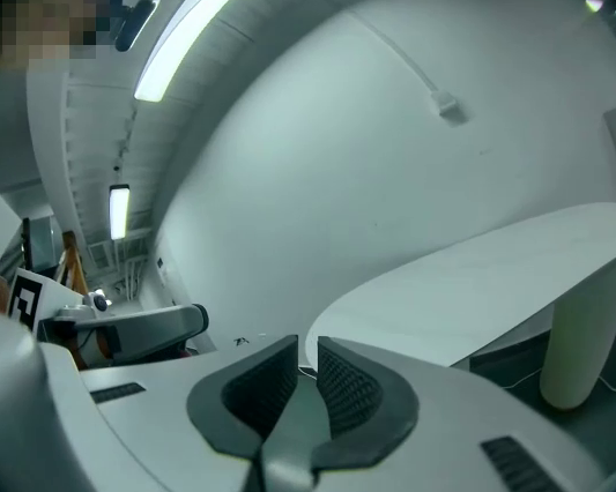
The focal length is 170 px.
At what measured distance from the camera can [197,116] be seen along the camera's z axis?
117.8cm

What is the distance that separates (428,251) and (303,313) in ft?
2.691

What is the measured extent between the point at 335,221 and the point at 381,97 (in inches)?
24.17

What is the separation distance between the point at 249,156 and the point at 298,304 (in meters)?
0.995

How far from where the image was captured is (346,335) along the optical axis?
1.385 ft

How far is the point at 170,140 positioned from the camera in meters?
1.301

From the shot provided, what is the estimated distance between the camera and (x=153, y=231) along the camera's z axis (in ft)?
7.271

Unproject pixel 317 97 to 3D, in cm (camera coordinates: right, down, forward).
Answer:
(4.3, -74.7, 73.1)

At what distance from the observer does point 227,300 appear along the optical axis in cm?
152.5

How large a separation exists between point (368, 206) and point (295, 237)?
432mm

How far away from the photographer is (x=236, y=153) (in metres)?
1.049

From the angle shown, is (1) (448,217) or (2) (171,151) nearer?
(1) (448,217)

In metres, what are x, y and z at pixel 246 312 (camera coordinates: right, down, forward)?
(-0.535, 0.574, 1.411)

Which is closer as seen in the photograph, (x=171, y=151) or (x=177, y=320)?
(x=177, y=320)

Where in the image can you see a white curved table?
(498, 287)

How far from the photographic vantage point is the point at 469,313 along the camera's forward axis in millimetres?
263

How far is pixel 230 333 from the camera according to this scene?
5.518 ft

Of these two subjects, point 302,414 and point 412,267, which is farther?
point 302,414
